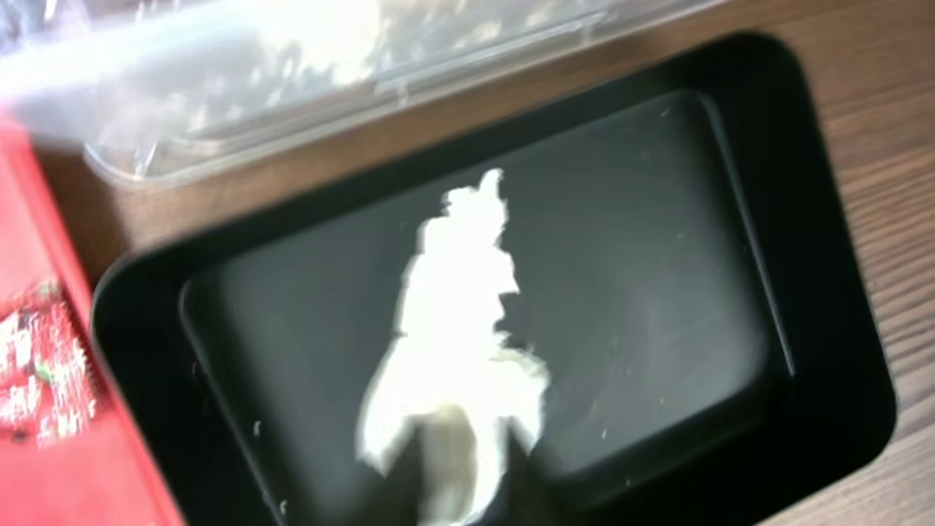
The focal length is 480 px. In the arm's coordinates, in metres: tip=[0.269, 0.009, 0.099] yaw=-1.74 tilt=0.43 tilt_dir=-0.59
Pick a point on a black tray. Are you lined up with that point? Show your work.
Black tray: pixel (690, 311)
Where the gripper would land: (416, 333)
Offset right in the image ~ 0.130 m
Offset up in the image ~ 0.006 m
Image right, in the arm's axes = (cos(yaw), sin(yaw)) = (cos(-1.74), sin(-1.74)) = (-0.168, -0.986)
Image up, in the arm's axes = (-sin(yaw), cos(yaw)) = (0.986, -0.168)
Move = offset right * image right + offset up * image up = 0.130 * (-0.168, -0.986) + 0.006 * (0.986, -0.168) = (-0.016, -0.129) m
New position = tip + move = (0.269, 0.009) + (-0.016, -0.129) = (0.253, -0.120) m
Length of the move = sqrt((-0.016)**2 + (-0.129)**2) = 0.130 m
Lined up (within 0.02 m)? 0.130 >= 0.02, so no
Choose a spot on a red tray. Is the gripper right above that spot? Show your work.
Red tray: pixel (85, 481)
Where the gripper would land: (416, 333)
Offset right in the image ~ -0.128 m
Offset up in the image ~ -0.056 m
Image right, in the arm's axes = (cos(yaw), sin(yaw)) = (cos(-1.74), sin(-1.74)) = (-0.168, -0.986)
Image up, in the arm's axes = (-sin(yaw), cos(yaw)) = (0.986, -0.168)
Move = offset right * image right + offset up * image up = -0.128 * (-0.168, -0.986) + (-0.056) * (0.986, -0.168) = (-0.034, 0.136) m
New position = tip + move = (0.269, 0.009) + (-0.034, 0.136) = (0.235, 0.145) m
Length of the move = sqrt((-0.034)**2 + 0.136**2) = 0.140 m
Lined up (within 0.02 m)? 0.140 >= 0.02, so no
